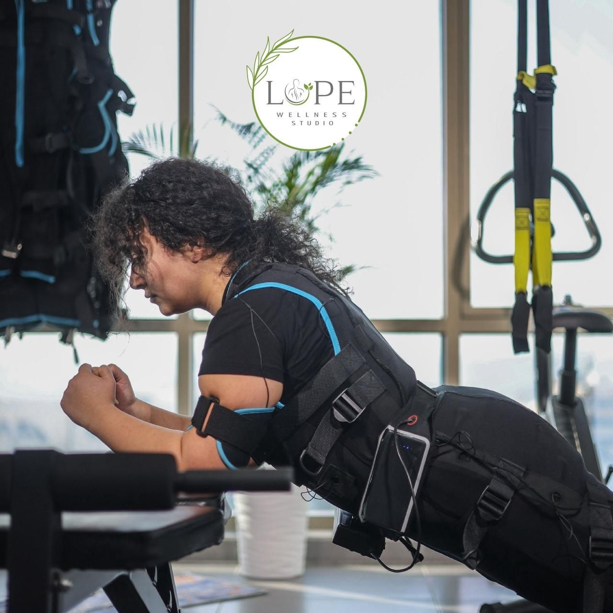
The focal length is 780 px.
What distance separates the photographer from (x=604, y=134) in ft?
10.7

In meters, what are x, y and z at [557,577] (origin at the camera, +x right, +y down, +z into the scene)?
(0.38, 0.41, 1.18)

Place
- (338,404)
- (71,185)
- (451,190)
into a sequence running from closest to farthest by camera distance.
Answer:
1. (338,404)
2. (71,185)
3. (451,190)

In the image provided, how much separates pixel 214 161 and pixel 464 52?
213cm

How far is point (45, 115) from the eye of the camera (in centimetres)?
263

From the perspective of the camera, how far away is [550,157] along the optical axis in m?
2.33

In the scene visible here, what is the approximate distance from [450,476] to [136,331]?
7.53 feet

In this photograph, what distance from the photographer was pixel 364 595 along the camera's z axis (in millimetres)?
2568

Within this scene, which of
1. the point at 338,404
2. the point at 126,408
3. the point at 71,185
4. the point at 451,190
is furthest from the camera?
the point at 451,190

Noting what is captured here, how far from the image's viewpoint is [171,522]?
2.38 ft

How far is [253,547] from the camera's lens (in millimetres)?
2766

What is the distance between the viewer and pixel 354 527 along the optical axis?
1212 millimetres

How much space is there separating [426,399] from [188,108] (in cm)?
240

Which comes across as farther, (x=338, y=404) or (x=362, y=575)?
(x=362, y=575)

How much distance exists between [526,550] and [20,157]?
2087 mm

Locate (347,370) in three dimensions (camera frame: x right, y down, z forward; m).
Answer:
(0.06, 0.09, 1.13)

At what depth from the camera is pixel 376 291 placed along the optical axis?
329 cm

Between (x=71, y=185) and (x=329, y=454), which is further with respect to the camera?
(x=71, y=185)

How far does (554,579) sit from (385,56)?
261 centimetres

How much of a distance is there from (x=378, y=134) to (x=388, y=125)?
58mm

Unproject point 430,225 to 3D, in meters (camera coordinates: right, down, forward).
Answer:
(0.52, -0.34, 3.30)

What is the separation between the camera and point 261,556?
9.04 feet

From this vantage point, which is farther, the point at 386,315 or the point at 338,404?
the point at 386,315
